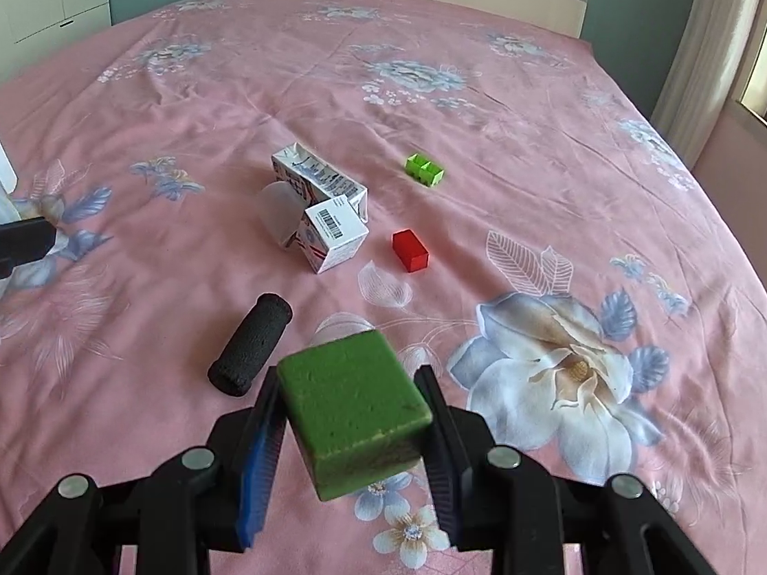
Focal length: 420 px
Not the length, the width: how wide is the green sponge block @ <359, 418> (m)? Approx. 0.029 m
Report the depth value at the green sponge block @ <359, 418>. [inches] Approx. 3.5 in
